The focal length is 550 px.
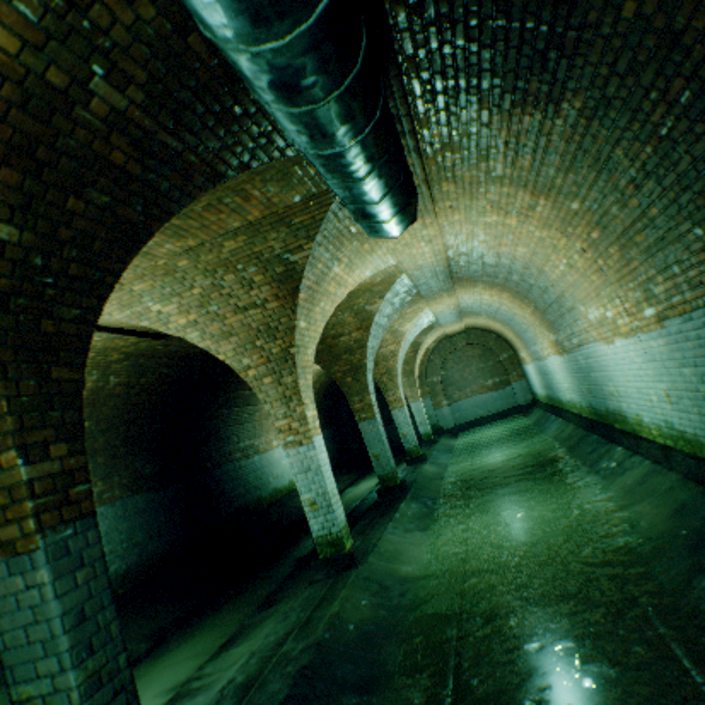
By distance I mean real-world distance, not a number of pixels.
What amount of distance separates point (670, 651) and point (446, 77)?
4710 mm

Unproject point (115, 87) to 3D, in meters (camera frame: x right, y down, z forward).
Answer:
(-1.33, -1.48, 3.06)

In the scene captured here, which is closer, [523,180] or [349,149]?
[349,149]

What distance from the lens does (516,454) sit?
15.7 metres

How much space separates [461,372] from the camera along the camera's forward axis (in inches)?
1068

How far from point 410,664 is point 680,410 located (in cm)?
434

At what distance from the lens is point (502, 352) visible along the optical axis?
26326mm

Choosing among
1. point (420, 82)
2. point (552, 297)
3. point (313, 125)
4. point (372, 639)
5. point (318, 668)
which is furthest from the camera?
point (552, 297)

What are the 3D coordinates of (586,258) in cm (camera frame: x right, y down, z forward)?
(317, -127, 745)

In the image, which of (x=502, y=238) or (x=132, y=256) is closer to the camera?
(x=132, y=256)

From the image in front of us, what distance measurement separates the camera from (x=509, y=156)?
578 centimetres

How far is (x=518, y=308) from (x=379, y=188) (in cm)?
1209

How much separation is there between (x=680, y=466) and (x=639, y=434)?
1.96 metres

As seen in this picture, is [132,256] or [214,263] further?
[214,263]

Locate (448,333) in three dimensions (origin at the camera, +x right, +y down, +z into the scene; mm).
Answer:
(4294, -843, 24608)

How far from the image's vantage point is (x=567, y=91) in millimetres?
4239

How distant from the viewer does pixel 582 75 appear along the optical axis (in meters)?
3.97

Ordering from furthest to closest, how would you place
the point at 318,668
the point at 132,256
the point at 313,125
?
the point at 318,668, the point at 132,256, the point at 313,125

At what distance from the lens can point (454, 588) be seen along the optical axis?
653 centimetres

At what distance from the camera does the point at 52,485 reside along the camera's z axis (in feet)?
10.1

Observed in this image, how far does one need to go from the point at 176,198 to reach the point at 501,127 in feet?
10.1

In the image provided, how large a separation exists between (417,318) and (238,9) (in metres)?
14.8

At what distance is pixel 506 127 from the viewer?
5.15m
